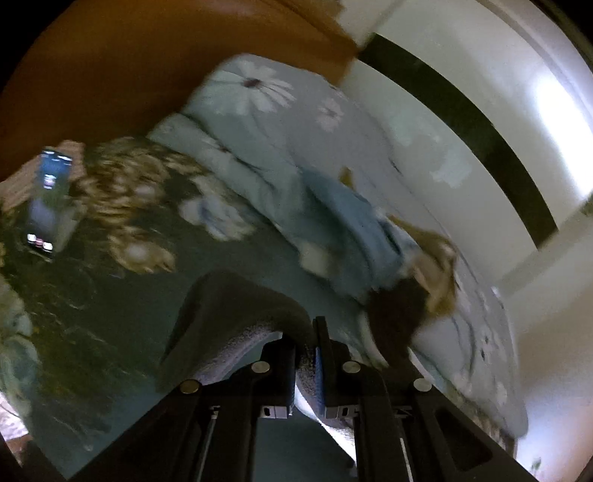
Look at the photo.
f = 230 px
[request] Looking at this photo, what's the depth of the spot at (251, 376)? A rough figure will do.
[reply] 69 millimeters
[request] Looking at this photo, what's the depth of the spot at (335, 274)? A rough figure will do.
[reply] 486 millimeters
[request] Looking at this photo, what's the depth of the spot at (167, 160)? A rough figure will do.
[reply] 500 millimeters
